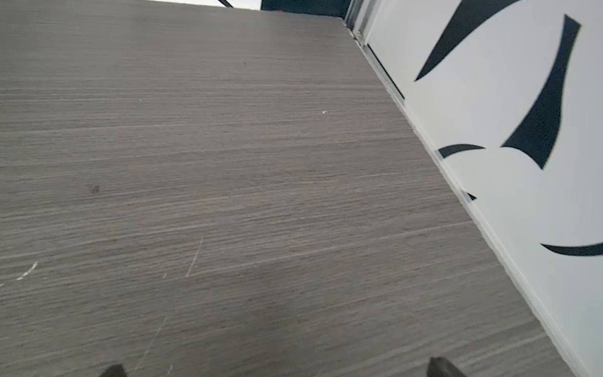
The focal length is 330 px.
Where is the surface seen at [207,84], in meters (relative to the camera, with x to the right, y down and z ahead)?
(-0.093, -0.095, 0.312)

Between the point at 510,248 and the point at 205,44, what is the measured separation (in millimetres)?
372

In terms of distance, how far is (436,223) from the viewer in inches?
11.13

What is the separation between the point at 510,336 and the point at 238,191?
0.217m

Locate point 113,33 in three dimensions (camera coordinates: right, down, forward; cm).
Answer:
(-19.5, -15.0, 32.2)

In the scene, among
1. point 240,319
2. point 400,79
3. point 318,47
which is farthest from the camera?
point 400,79

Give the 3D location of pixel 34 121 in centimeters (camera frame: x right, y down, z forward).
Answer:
(-20.5, -4.8, 23.4)

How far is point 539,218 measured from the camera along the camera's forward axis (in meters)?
0.308

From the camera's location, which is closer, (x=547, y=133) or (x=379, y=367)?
(x=379, y=367)

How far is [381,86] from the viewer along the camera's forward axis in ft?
1.264

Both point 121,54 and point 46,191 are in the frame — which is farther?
point 121,54

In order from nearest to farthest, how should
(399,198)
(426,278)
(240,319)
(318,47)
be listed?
1. (240,319)
2. (426,278)
3. (399,198)
4. (318,47)

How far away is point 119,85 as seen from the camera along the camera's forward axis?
0.920 ft

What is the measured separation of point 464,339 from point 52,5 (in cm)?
47.5

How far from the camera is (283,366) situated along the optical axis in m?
0.185

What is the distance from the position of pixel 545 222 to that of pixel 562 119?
84mm

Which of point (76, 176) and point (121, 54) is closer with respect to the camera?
point (76, 176)

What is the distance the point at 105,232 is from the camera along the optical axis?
20.0 centimetres

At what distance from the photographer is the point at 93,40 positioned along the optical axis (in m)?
0.307

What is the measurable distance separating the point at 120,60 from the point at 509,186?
1.287 ft

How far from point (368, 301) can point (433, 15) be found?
0.337 metres

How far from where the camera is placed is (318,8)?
48.5 centimetres

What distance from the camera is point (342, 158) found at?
30.0 centimetres
